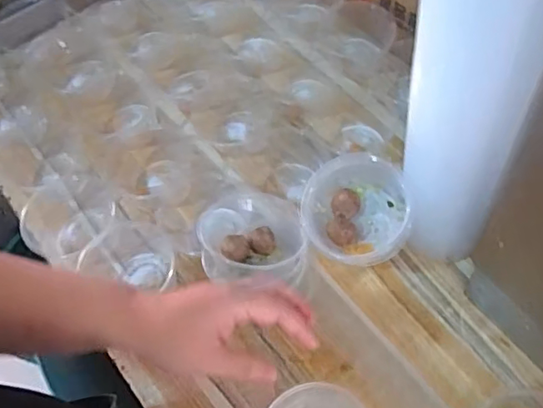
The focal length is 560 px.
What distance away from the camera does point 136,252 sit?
730 millimetres

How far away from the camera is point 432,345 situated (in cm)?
61.4

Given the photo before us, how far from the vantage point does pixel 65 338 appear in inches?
16.58

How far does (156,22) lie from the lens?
35.13 inches

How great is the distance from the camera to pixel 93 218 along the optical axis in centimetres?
74.8

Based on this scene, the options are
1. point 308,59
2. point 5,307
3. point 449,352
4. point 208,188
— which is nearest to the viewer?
point 5,307

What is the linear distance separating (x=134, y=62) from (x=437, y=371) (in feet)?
2.005

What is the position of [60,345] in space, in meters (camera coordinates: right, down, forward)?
(-0.152, 0.104, 0.426)

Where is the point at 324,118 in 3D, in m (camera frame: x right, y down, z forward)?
(0.077, -0.119, 0.783)

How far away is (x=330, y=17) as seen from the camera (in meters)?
0.835

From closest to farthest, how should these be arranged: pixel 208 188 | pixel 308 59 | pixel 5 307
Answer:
pixel 5 307
pixel 208 188
pixel 308 59

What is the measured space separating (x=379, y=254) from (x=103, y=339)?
292 millimetres

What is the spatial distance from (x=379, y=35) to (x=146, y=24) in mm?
361

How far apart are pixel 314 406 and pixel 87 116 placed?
52.6 cm

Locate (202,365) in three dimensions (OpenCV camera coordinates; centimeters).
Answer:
(-5.0, 12.1, 42.0)

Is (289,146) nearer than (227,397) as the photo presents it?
No

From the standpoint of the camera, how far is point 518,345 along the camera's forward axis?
593 millimetres

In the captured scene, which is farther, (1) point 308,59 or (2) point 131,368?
(1) point 308,59

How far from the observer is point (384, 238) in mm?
584

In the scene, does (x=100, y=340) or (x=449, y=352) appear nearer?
(x=100, y=340)

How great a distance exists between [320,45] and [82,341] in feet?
1.844

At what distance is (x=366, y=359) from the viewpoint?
24.34 inches

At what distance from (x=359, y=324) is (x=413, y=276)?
8.8cm
